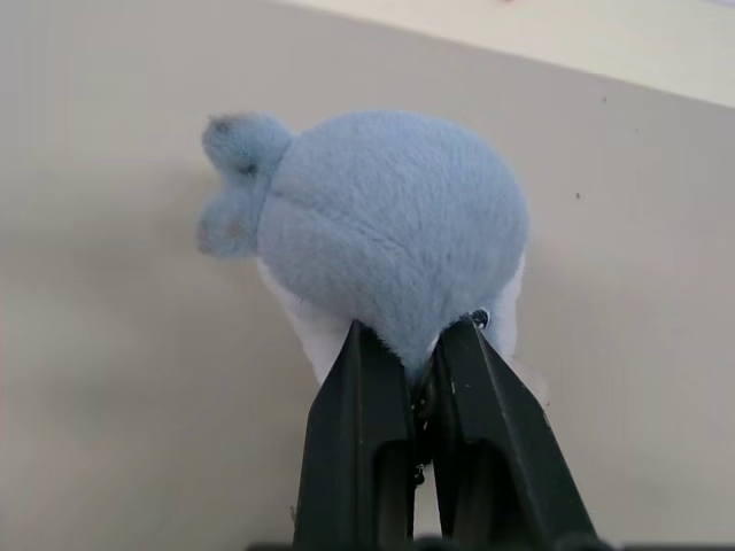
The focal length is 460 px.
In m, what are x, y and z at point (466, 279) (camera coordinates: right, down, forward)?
(0.018, 0.001, 0.076)

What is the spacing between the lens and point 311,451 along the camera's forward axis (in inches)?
2.42

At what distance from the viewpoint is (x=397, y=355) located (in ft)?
0.234

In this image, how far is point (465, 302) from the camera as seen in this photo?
2.98 inches

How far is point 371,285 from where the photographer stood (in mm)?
73

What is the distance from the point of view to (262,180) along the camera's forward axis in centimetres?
10.1

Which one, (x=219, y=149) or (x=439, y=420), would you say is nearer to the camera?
(x=439, y=420)

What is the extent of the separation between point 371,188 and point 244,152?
38mm

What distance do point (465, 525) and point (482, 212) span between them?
49mm

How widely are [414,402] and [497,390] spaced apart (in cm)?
1.4

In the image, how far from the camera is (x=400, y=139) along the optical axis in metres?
0.082

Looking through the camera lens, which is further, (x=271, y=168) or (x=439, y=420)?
(x=271, y=168)

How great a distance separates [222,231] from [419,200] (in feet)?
0.185

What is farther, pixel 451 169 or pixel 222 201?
pixel 222 201

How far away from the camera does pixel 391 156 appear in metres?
0.079

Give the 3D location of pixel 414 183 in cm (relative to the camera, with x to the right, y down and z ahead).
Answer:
(0.9, -1.5, 7.6)

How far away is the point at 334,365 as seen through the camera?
69 mm

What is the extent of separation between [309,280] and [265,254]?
14 mm

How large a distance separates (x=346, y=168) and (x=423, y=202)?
0.016 metres

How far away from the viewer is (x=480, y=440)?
2.40 inches

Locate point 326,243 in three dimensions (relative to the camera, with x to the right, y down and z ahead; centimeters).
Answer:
(-0.6, -0.5, 7.8)
